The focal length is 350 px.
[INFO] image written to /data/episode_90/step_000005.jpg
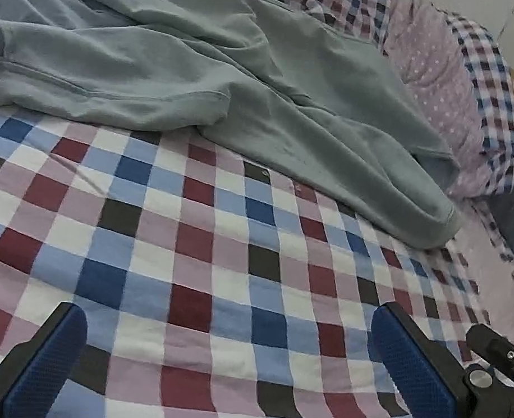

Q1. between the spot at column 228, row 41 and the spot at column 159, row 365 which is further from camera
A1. spot at column 228, row 41

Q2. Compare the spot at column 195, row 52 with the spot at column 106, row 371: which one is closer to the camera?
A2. spot at column 106, row 371

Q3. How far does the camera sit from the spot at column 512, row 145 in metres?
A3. 0.663

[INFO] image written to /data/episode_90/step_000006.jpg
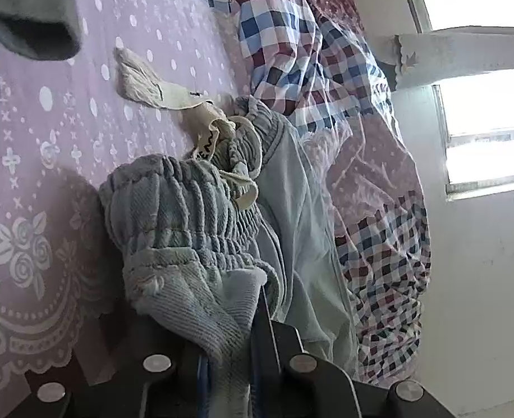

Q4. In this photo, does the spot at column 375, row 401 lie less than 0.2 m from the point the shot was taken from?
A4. yes

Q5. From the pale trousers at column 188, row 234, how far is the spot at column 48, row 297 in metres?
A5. 0.052

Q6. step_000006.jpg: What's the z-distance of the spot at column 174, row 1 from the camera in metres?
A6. 0.272

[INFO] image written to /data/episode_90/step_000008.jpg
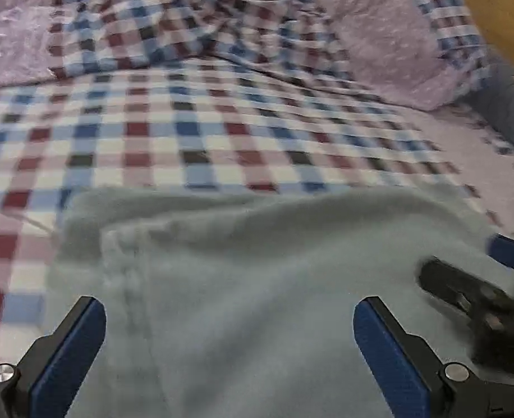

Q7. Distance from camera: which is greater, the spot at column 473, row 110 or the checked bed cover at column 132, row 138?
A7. spot at column 473, row 110

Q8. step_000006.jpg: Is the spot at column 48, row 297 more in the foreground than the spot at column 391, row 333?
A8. yes

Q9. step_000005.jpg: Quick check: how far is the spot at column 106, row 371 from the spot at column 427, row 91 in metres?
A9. 0.805

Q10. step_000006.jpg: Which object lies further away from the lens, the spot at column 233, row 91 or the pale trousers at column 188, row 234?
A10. spot at column 233, row 91

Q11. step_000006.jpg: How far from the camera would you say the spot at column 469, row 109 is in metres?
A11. 1.138

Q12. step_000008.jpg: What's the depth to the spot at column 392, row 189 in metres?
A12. 0.237

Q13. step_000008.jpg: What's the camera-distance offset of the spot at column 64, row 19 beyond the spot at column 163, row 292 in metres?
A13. 0.268

